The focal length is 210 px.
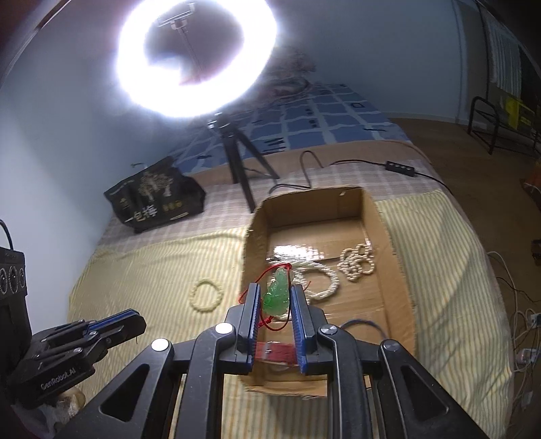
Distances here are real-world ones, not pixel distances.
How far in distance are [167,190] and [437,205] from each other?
543mm

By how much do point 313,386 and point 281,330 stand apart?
85mm

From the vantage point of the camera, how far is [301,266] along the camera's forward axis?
0.289m

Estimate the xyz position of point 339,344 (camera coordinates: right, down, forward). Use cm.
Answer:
(2.6, 4.2, 6.9)

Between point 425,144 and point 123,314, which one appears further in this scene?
point 425,144

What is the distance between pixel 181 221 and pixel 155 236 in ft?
0.255

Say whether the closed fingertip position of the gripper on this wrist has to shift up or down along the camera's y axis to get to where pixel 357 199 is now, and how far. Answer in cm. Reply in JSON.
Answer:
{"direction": "up", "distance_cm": 9.1}

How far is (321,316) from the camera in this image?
90mm

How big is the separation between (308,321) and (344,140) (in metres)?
0.585

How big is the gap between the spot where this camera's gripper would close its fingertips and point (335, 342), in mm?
64

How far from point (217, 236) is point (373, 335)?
304mm

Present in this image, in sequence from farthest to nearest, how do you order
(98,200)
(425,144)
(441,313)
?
(425,144), (98,200), (441,313)

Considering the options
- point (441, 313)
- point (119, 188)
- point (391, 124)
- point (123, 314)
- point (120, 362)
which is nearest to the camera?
point (123, 314)

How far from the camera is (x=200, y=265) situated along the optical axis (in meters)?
0.348

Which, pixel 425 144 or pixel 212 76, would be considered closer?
pixel 212 76

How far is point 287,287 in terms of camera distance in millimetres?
134

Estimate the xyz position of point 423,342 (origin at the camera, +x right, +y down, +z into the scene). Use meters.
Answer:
(0.186, 0.133, 0.178)

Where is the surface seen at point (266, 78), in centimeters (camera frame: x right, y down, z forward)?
(-2.7, -77.8, 82.1)

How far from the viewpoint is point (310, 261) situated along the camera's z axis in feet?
0.937

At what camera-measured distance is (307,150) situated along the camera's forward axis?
513 mm

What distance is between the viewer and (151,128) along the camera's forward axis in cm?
78.2

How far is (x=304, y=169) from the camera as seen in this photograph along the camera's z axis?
45.9cm

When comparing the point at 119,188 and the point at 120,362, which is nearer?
the point at 120,362

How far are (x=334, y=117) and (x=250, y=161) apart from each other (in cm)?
41.8

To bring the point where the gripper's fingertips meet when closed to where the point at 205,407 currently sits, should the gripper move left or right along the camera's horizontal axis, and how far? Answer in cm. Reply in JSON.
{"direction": "left", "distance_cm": 1.9}

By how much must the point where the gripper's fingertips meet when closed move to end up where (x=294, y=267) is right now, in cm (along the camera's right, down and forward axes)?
(3.0, 1.0, 16.0)

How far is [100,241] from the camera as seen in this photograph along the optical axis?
51.2 centimetres
